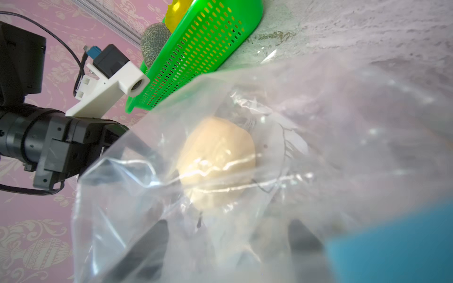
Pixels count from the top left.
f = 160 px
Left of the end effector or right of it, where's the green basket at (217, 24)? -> left
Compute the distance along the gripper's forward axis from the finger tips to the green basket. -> approx. 21.9 cm
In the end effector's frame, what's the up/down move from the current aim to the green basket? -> up by 12.5 cm
